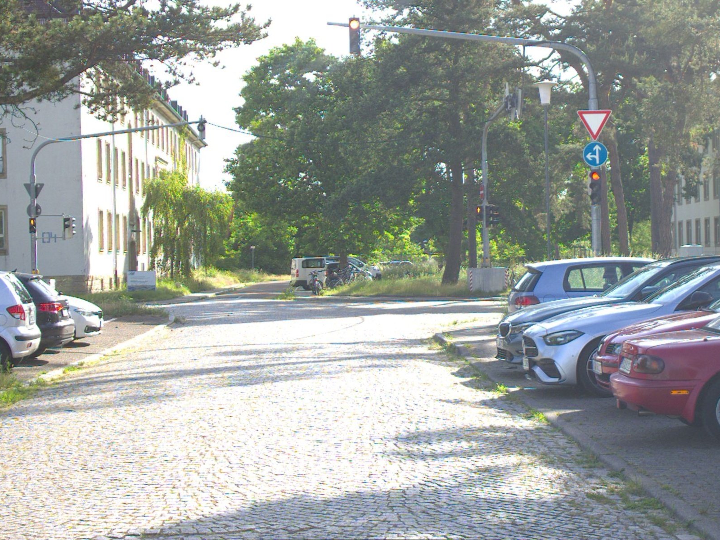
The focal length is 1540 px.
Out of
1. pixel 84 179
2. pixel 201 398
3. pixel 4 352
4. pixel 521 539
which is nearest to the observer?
pixel 521 539

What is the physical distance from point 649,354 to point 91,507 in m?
5.02

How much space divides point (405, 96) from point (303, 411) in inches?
1906

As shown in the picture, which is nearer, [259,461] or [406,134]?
[259,461]

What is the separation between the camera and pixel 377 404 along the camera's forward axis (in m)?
16.1

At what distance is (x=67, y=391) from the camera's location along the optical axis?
19.1 m

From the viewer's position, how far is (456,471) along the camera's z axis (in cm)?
1118

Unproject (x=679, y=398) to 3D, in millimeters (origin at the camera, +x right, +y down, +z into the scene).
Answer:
(2503, 1001, 12087)

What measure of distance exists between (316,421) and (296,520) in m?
5.35

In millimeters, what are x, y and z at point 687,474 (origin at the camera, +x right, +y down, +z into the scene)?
(2340, 1455, 11021)

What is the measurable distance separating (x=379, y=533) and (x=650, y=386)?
4403 millimetres

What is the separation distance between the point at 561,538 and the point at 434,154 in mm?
57054

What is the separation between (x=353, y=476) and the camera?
10.9 metres

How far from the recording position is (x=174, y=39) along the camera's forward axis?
42.6 meters

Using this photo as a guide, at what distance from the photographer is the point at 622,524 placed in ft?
30.3

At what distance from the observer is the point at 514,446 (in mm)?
12791

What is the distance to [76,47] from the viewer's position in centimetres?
4096

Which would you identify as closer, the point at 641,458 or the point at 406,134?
the point at 641,458

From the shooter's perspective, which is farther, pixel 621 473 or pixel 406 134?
pixel 406 134

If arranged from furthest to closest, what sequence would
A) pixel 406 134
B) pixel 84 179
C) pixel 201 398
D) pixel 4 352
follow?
pixel 84 179 > pixel 406 134 > pixel 4 352 > pixel 201 398

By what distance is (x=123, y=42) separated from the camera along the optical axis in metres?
38.9

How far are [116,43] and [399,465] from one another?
28.9 metres

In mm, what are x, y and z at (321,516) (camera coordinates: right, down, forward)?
(-230, 1460, 9210)
